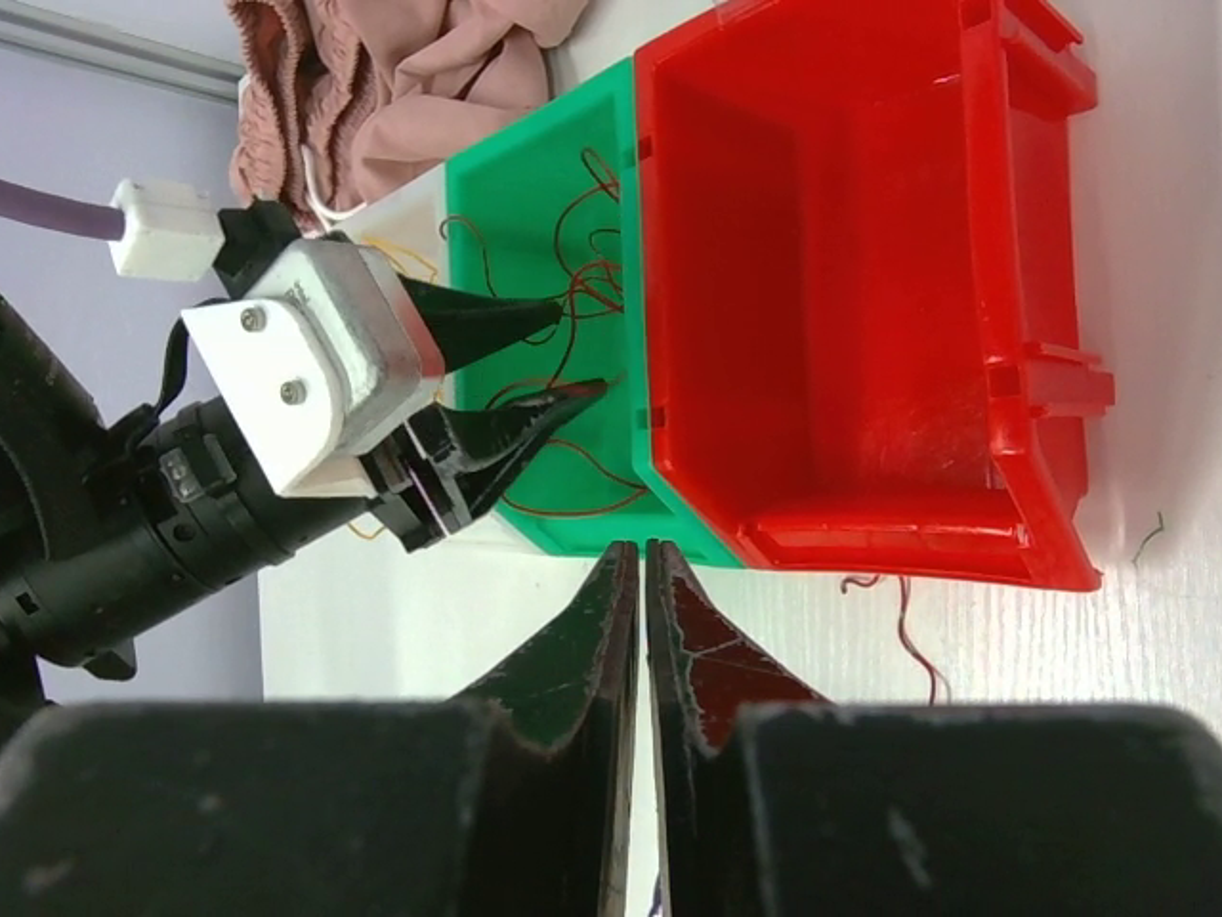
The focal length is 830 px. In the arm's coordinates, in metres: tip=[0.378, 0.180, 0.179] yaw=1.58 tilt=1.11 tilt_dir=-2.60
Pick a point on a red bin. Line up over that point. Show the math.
Red bin: at (879, 383)
Going straight down, the gripper lands at: (954, 518)
Offset right in the picture ≈ -0.048 m
Offset up in the picture ≈ 0.044 m
Picture right, in the arm's axes = (cos(yaw), sin(yaw)) = (cos(1.58), sin(1.58)) = (-0.009, 1.000)
Picture up, in the arm's axes = (-sin(yaw), cos(yaw)) = (-1.000, -0.009)
Move = offset right × picture right + offset up × picture up = -0.048 × (-0.009, 1.000) + 0.044 × (-1.000, -0.009) = (-0.044, -0.048) m
Target = tip + move = (0.378, 0.180) + (-0.044, -0.048) = (0.334, 0.132) m
Distance to move = √((-0.044)² + (-0.048)²) = 0.065 m
Already lined up (within 0.02 m)? 0.065 ≥ 0.02, so no
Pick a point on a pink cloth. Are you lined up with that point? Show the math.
Pink cloth: at (390, 77)
Going straight down, the gripper lands at: (954, 518)
Offset right in the picture ≈ -0.334 m
Offset up in the picture ≈ 0.234 m
Picture right, in the arm's axes = (cos(yaw), sin(yaw)) = (cos(1.58), sin(1.58)) = (-0.009, 1.000)
Picture up, in the arm's axes = (-sin(yaw), cos(yaw)) = (-1.000, -0.009)
Move = offset right × picture right + offset up × picture up = -0.334 × (-0.009, 1.000) + 0.234 × (-1.000, -0.009) = (-0.231, -0.336) m
Target = tip + move = (0.378, 0.180) + (-0.231, -0.336) = (0.147, -0.156) m
Distance to move = √((-0.231)² + (-0.336)²) = 0.408 m
Lined up (within 0.02 m)? 0.408 ≥ 0.02, so no
